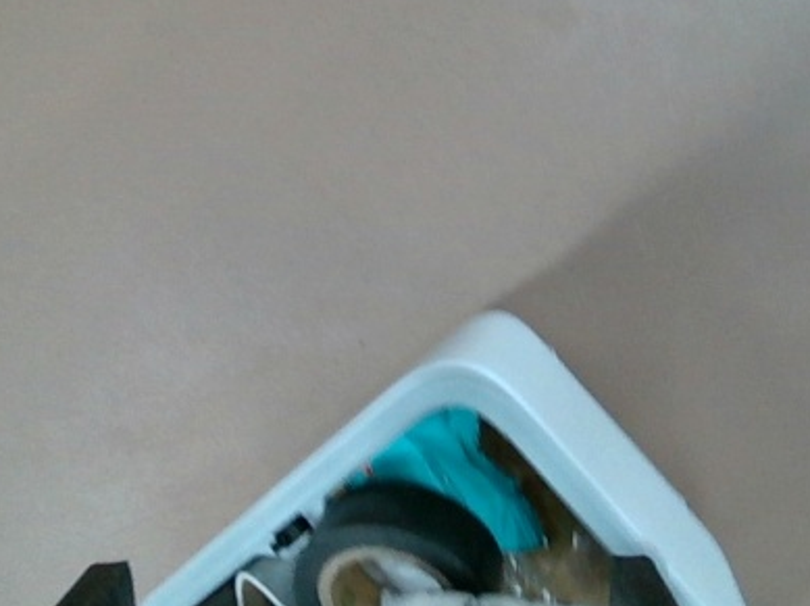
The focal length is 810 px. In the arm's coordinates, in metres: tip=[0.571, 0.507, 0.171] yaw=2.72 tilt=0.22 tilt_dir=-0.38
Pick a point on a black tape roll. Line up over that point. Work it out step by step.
Black tape roll: at (388, 536)
Where the gripper would land: (441, 457)
Error right in the image ≈ -0.011 m
Error up in the image ≈ -0.015 m
Image right, in the arm's axes = (cos(yaw), sin(yaw)) = (cos(2.72), sin(2.72)) = (-0.912, 0.409)
Image up, in the arm's axes = (-sin(yaw), cos(yaw)) = (-0.409, -0.912)
Move = error right × image right + error up × image up = -0.011 × (-0.912, 0.409) + (-0.015) × (-0.409, -0.912) = (0.016, 0.009) m
Goal = tip + move = (0.571, 0.507) + (0.016, 0.009) = (0.587, 0.516) m
Length of the move = √(0.016² + 0.009²) = 0.018 m
Lined up before moving (within 0.02 m)? 0.018 < 0.02, so yes
